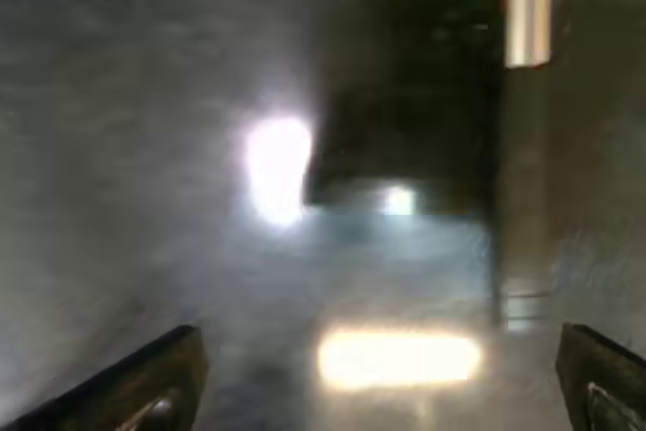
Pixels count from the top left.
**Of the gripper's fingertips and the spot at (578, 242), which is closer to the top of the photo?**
The spot at (578, 242).

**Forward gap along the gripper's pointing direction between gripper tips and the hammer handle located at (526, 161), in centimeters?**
8.1 cm.

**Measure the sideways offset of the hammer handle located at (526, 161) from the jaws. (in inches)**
Right by 2.2 in.

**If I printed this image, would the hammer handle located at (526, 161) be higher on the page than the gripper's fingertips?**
Yes.

